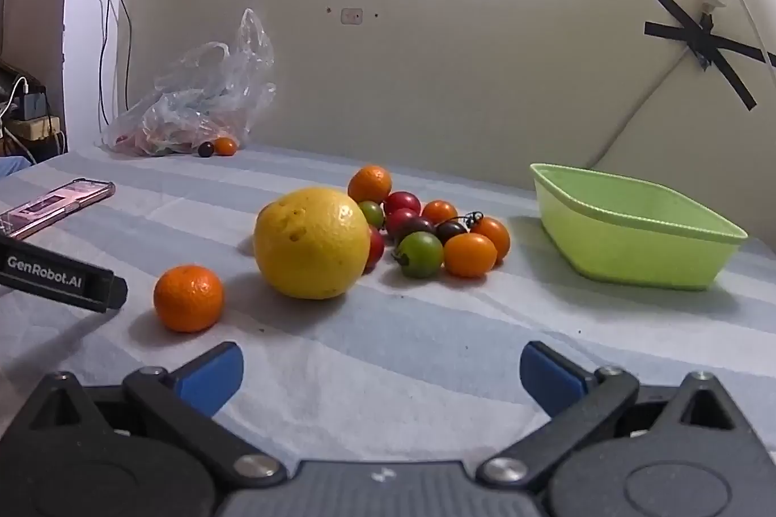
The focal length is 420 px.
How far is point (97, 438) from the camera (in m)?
0.053
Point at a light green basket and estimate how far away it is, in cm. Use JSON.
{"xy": [615, 227], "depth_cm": 23.9}
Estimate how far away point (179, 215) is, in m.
0.340
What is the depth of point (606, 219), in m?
0.239
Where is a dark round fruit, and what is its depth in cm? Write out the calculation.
Position in the image: (414, 225)
Opposite edges: (394, 233), (431, 222)
Apparent size = √((431 - 394)² + (233 - 222)²) = 39 px
Real size ≈ 2.7 cm
Depth = focal length · real size / apparent size = 420 · 2.7 / 39 = 29.1 cm
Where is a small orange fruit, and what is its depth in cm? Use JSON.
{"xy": [187, 291], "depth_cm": 19.1}
